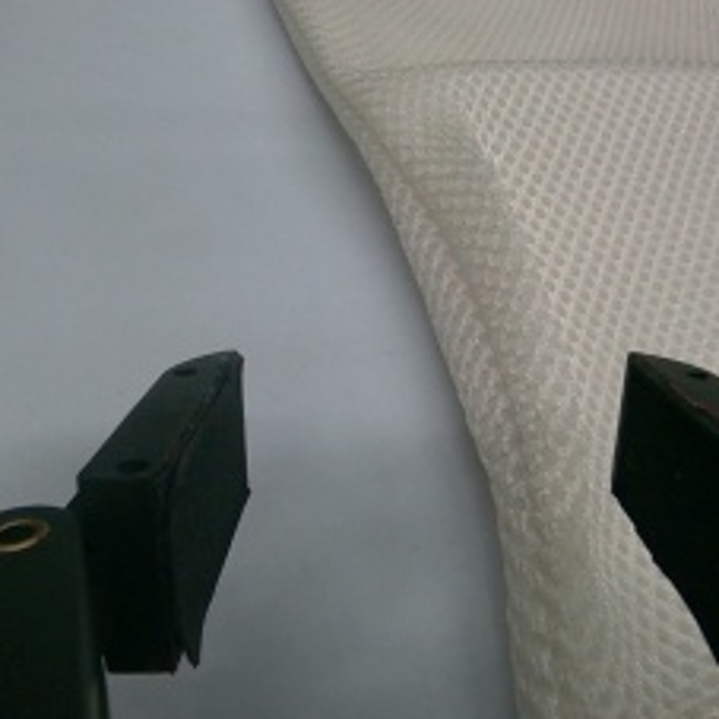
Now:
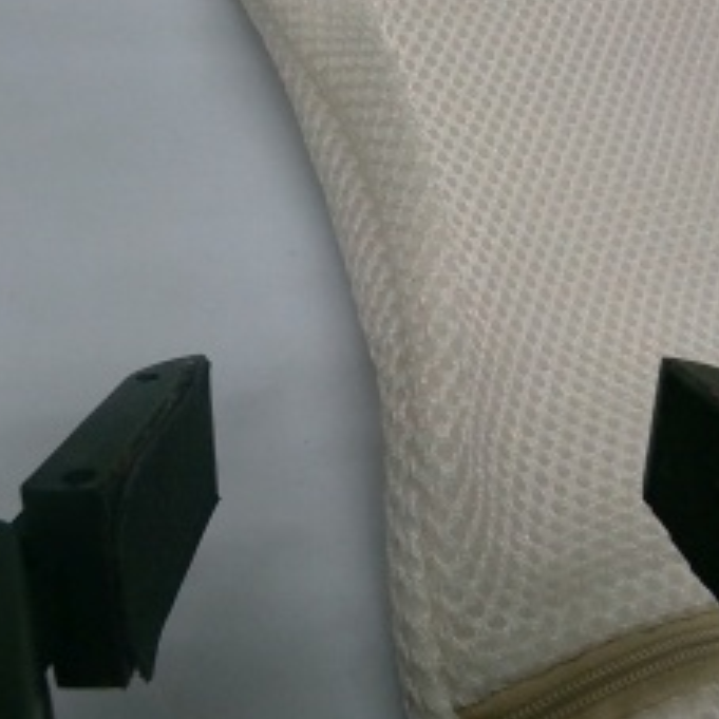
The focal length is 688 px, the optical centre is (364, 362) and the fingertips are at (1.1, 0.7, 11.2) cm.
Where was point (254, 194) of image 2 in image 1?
[356, 294]
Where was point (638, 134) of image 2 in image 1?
out of view
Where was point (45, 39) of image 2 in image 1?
[146, 140]
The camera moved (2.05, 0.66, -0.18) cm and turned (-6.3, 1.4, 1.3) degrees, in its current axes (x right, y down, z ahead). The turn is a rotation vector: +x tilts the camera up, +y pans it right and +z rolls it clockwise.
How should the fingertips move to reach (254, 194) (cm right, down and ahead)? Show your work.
In image 1: (356, 294)
Lens distortion: small
With the camera's turn undone = (356, 294) rotated by (6.3, -1.4, -1.3) degrees = (336, 217)
Shift in x = 336 - 254 = 82 px
Pixels from centre = 336 - 364 = -28 px
Depth = (focal length · move right - pixels from centre · move ahead) / shift = (688 · 2.05 - (-28) · (-0.18)) / 82 = (1410.4 - 5.04) / 82 = 1405.36 / 82 = 17.1 cm
Right of the camera = (x - centre x) · depth / focal length = (254 - 364) · 17.1 / 688 = -2.7 cm
Down from the camera = (y - centre y) · depth / focal length = (194 - 362) · 17.1 / 688 = -4.2 cm
Offset = (right, down, depth) - fingertips = (-2.7, -4.2, 17.1) - (1.1, 0.7, 11.2) = (-3.8, -4.9, 5.9) cm
Between the fingers? no
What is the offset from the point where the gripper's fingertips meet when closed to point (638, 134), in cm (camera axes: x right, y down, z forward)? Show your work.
In image 1: out of view, so can't triangulate
Depth by eye ≈ 19.6 cm
Right of the camera = (x - centre x) · depth / focal length = (638 - 364) · 19.6 / 688 = 7.8 cm
Down from the camera = (y - centre y) · depth / focal length = (134 - 362) · 19.6 / 688 = -6.5 cm
Offset = (right, down, depth) - fingertips = (7.8, -6.5, 19.6) - (1.1, 0.7, 11.2) = (6.7, -7.2, 8.4) cm
Between the fingers? no
